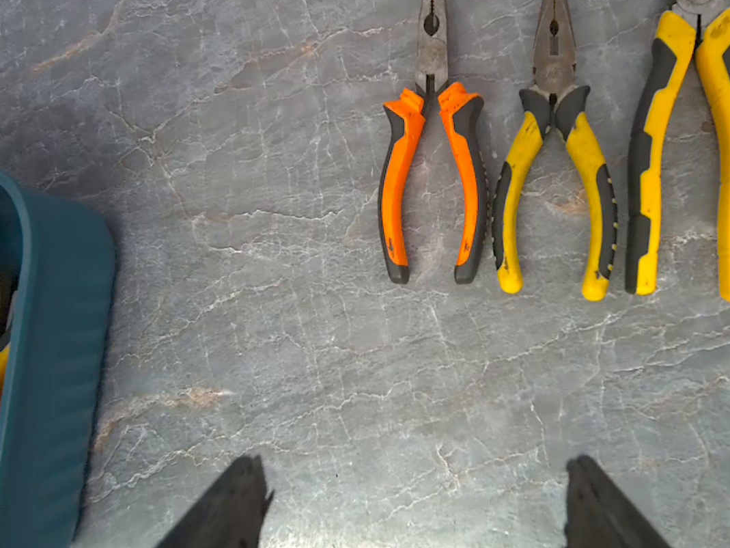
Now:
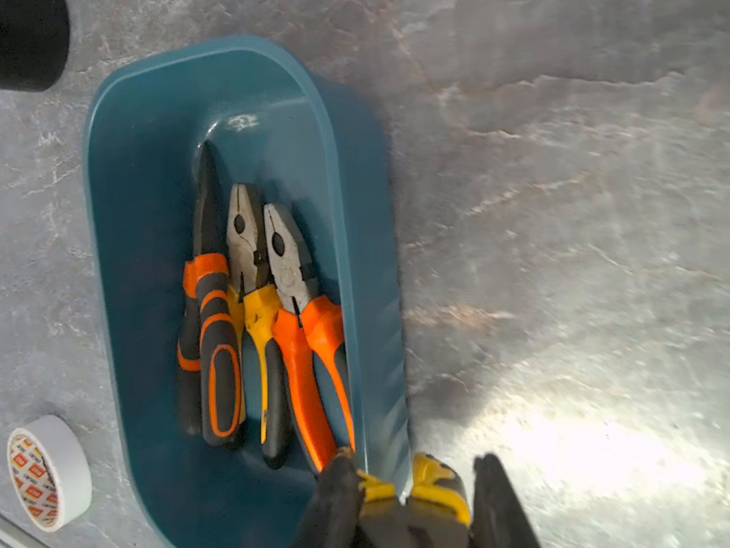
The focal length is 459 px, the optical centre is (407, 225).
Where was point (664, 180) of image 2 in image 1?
[326, 284]
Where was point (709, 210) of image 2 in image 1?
[352, 304]
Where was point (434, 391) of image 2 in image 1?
[171, 468]
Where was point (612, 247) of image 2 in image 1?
[297, 333]
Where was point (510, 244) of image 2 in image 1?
[232, 333]
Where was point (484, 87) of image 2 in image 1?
[221, 216]
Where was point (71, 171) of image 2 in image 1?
out of view
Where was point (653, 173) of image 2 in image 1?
[320, 279]
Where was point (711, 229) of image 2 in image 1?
[353, 318]
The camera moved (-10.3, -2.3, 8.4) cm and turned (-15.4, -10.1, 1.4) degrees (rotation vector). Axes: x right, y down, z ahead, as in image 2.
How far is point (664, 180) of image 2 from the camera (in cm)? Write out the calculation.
Match in image 1: (326, 284)
Lens distortion: small
Corrected for the turn = (326, 284) rotated by (15.4, 10.1, -1.4) degrees = (408, 161)
Shift in x = 408 - 664 = -256 px
Pixels from centre = 408 - 407 = 1 px
Depth = (focal length * move right - pixels from centre * move ahead) / shift = (459 * (-10.3) - 1 * 8.4) / (-256) = (-4727.7 - 8.4) / (-256) = -4736.1 / (-256) = 18.5 cm
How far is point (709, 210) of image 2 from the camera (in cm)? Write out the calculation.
Match in image 1: (352, 304)
Lens distortion: small
Corrected for the turn = (352, 304) rotated by (15.4, 10.1, -1.4) degrees = (434, 180)
Shift in x = 434 - 709 = -275 px
Pixels from centre = 434 - 407 = 27 px
Depth = (focal length * move right - pixels from centre * move ahead) / shift = (459 * (-10.3) - 27 * 8.4) / (-275) = (-4727.7 - 226.8) / (-275) = -4954.5 / (-275) = 18.0 cm
